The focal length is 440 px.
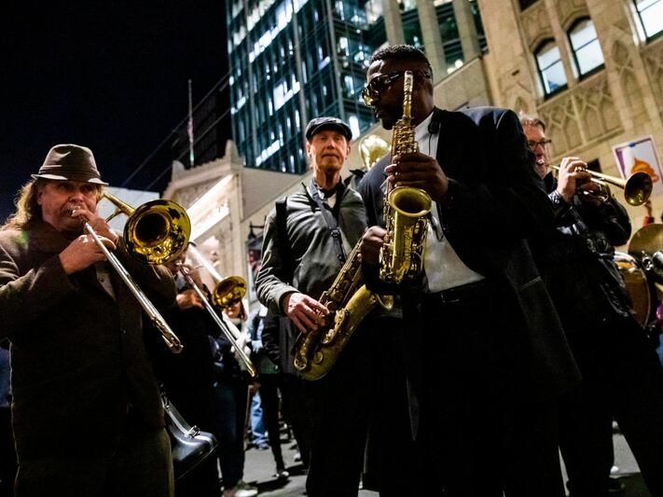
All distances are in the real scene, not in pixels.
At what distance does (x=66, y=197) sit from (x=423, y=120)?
2.16 metres

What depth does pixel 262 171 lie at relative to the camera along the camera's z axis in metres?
27.6

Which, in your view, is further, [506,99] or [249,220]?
[249,220]

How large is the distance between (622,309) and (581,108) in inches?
435

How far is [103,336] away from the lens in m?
2.30

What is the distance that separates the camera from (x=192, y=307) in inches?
168

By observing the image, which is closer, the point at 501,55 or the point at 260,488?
the point at 260,488

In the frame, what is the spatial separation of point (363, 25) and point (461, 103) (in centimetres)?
2592

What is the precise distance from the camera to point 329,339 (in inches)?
108

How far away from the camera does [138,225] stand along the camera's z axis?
282cm

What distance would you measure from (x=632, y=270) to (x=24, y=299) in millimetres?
4575

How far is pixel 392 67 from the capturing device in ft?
6.81

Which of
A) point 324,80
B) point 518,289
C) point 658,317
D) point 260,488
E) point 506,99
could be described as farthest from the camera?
point 324,80

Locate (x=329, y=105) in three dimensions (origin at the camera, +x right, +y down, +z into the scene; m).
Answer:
(-0.14, -11.56, 35.44)

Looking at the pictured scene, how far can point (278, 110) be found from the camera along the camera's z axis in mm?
43648

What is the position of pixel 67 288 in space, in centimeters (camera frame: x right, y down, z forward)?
(-131, 20, 218)

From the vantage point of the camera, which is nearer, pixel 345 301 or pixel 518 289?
pixel 518 289

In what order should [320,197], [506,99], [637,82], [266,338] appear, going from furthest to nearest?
[506,99] → [637,82] → [266,338] → [320,197]

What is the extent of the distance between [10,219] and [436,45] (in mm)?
21526

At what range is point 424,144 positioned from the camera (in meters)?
2.08

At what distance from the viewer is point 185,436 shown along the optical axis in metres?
2.57

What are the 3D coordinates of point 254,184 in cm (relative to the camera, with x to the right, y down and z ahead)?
(-474, -394, 2684)

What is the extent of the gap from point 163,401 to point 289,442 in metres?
7.20
